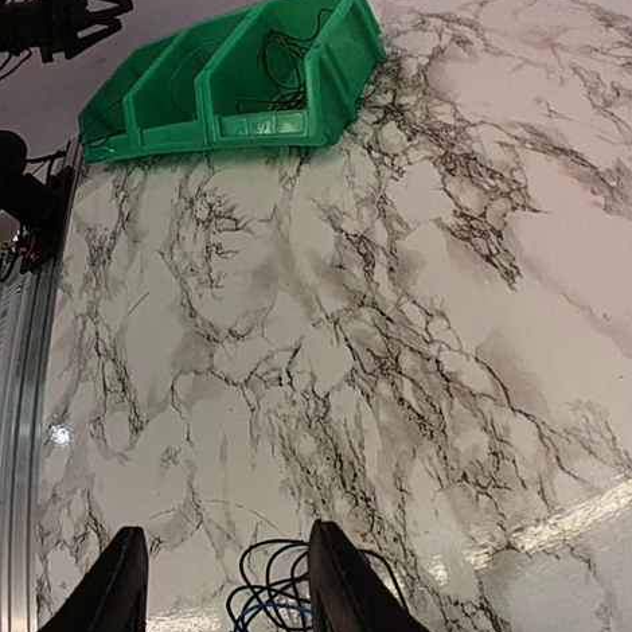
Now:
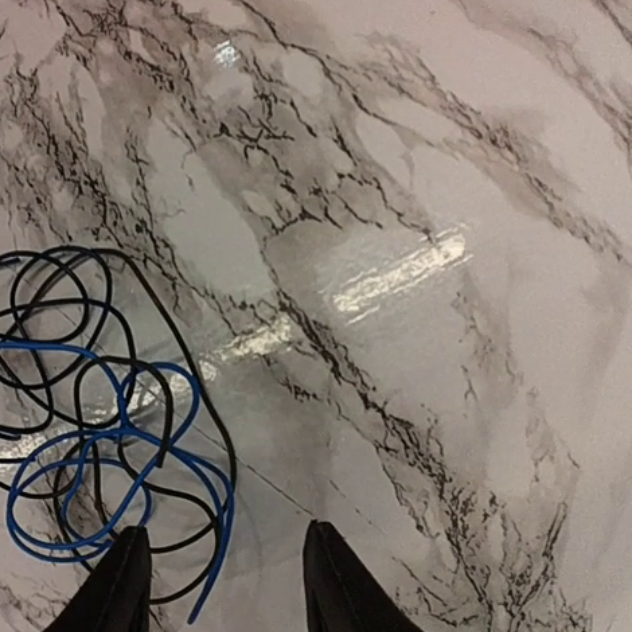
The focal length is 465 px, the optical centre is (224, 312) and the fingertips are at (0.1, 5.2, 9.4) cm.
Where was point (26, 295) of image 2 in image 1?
[302, 569]
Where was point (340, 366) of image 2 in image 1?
out of view
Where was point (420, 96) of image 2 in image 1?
[602, 455]
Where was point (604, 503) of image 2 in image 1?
out of view
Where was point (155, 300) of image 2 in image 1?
[398, 591]
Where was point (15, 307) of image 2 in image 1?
[293, 578]
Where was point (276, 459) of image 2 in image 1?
out of view
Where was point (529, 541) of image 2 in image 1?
out of view
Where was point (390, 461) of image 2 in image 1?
out of view
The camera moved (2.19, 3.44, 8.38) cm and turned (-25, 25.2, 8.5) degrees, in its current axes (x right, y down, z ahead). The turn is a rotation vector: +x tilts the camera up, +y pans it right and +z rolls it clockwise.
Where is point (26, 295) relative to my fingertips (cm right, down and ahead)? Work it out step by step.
Match in image 1: (302, 569)
Lens distortion: too large to triangulate
Depth by eye ≈ 16.3 cm
Right of the camera ≈ -7.4 cm
Down from the camera ≈ -0.7 cm
From the fingertips = (right, down, depth) - fingertips = (-7.4, -0.7, 16.3) - (0.1, 5.2, 9.4) = (-7.5, -5.9, 6.9) cm
Between the fingers? no
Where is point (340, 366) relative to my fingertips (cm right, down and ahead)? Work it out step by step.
Match in image 1: out of view, so can't triangulate
Depth by eye ≈ 14.1 cm
Right of the camera = (x - centre x) · depth / focal length = (340 - 224) · 14.1 / 465 = 3.5 cm
Down from the camera = (y - centre y) · depth / focal length = (366 - 312) · 14.1 / 465 = 1.6 cm
From the fingertips = (right, down, depth) - fingertips = (3.5, 1.6, 14.1) - (0.1, 5.2, 9.4) = (3.4, -3.6, 4.7) cm
Between the fingers? no
